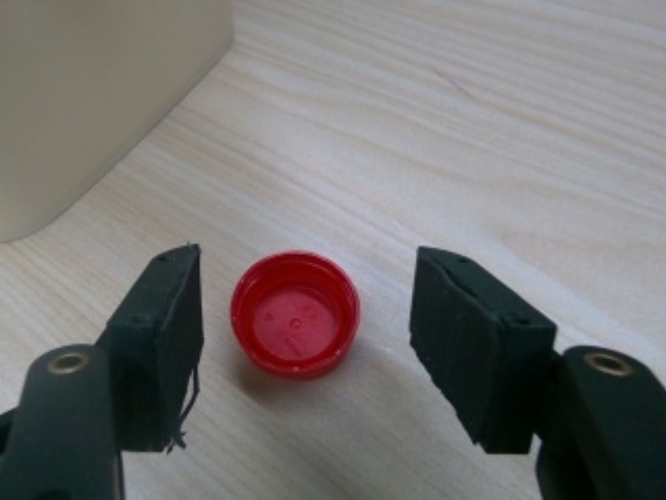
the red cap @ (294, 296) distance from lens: 12.5 centimeters
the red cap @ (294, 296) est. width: 3.2 centimeters
